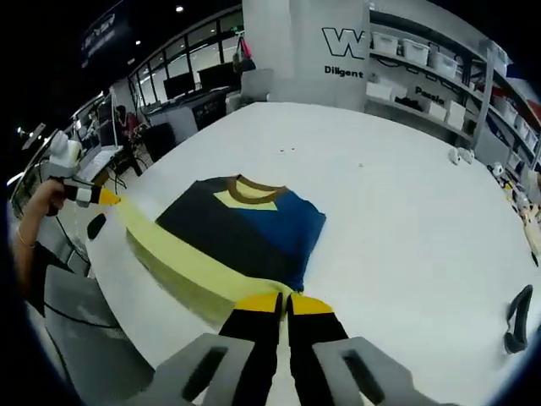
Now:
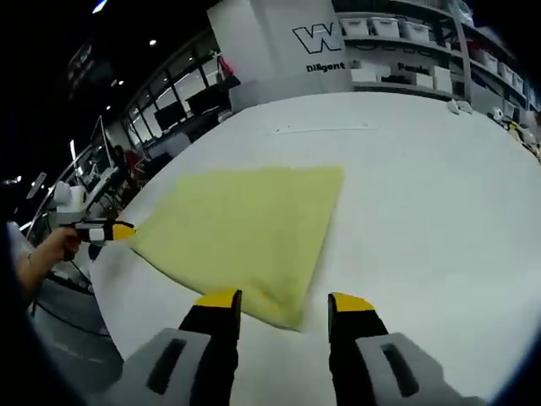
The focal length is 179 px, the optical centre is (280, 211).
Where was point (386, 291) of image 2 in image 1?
hidden
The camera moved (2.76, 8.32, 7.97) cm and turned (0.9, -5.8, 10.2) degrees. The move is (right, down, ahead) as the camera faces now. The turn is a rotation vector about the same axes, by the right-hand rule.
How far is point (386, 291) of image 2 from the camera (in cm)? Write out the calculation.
Same point in image 1: hidden, so can't triangulate
Depth: about 10.6 cm
